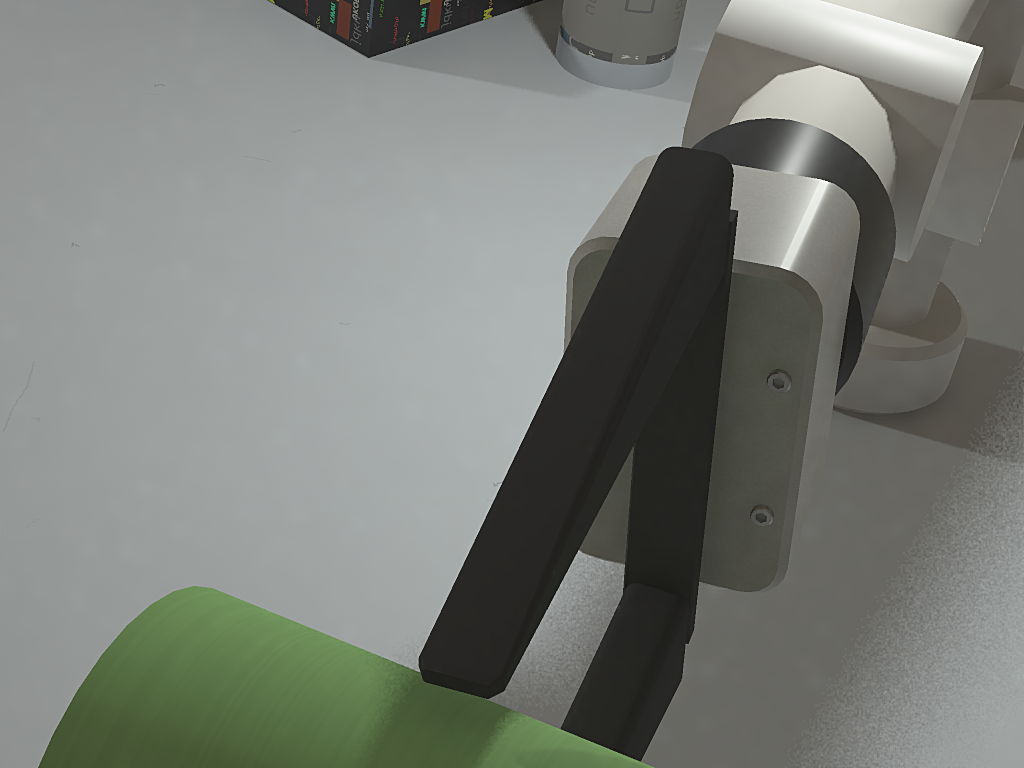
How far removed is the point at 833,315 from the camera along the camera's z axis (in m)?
0.35

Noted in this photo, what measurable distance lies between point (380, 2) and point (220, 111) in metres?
0.11

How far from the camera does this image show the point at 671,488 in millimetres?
352

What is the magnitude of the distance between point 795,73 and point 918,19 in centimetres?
5.2

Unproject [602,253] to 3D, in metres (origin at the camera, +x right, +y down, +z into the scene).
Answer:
(0.018, -0.026, 0.336)

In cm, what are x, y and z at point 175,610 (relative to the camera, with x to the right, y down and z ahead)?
(-4.9, 3.3, 24.5)

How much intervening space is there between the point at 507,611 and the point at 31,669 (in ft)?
1.11

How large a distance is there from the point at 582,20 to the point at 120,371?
365 millimetres

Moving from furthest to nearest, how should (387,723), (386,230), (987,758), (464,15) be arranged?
1. (464,15)
2. (386,230)
3. (987,758)
4. (387,723)

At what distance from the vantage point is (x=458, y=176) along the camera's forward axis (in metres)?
0.82

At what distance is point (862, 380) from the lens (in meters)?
0.69

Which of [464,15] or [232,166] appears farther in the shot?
[464,15]

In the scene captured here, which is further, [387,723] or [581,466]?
[581,466]

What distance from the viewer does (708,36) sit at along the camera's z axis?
3.236 feet

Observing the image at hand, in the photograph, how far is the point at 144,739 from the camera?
0.23 meters

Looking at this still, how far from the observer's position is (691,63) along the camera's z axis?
95.4 centimetres

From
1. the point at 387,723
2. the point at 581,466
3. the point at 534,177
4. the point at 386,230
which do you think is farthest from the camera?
the point at 534,177

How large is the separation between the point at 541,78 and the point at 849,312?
22.06 inches

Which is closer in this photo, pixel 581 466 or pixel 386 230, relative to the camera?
pixel 581 466

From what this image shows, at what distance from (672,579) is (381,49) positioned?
596mm

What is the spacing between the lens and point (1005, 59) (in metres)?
0.64

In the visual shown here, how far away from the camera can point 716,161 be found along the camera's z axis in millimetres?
308

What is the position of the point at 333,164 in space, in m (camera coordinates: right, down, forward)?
(-0.087, -0.106, 0.809)
